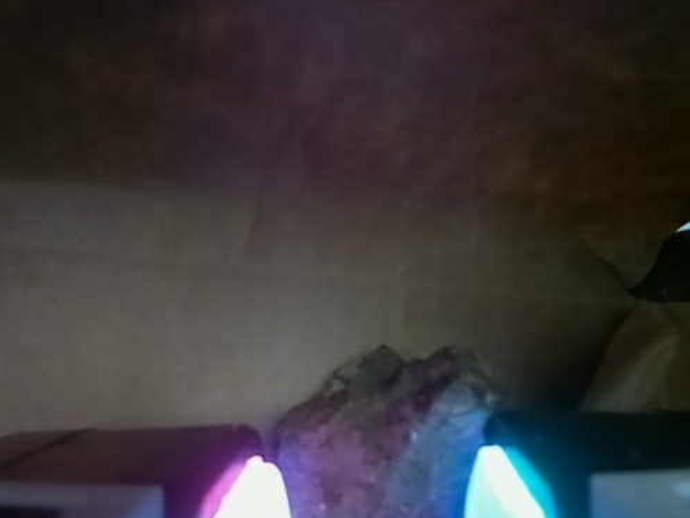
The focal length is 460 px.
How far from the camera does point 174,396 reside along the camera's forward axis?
7.0 centimetres

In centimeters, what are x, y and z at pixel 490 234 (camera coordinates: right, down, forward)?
(2.9, -0.5, 9.2)

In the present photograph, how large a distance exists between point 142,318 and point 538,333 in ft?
0.247

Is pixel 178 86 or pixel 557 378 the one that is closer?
pixel 178 86

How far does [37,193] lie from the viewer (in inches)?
2.70

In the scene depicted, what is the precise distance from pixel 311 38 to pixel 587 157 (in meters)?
0.053

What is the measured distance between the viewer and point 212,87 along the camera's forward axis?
0.219 feet

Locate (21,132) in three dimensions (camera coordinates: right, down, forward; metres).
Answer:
(-0.046, -0.018, 0.065)

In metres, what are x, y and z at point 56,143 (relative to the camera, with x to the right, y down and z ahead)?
(-0.042, -0.017, 0.067)

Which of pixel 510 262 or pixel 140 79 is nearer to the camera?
pixel 140 79

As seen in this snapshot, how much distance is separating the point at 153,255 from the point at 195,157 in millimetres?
17

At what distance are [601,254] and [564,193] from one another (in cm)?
2.0

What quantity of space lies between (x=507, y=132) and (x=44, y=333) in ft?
0.259

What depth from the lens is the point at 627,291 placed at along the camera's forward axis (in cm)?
10.0

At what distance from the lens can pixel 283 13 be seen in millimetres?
61

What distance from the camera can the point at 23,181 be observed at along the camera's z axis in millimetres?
68

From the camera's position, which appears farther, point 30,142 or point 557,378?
point 557,378

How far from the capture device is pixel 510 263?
0.093 metres

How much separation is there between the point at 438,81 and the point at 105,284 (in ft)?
0.194

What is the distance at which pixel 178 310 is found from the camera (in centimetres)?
7.3

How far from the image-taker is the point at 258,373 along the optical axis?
75 millimetres
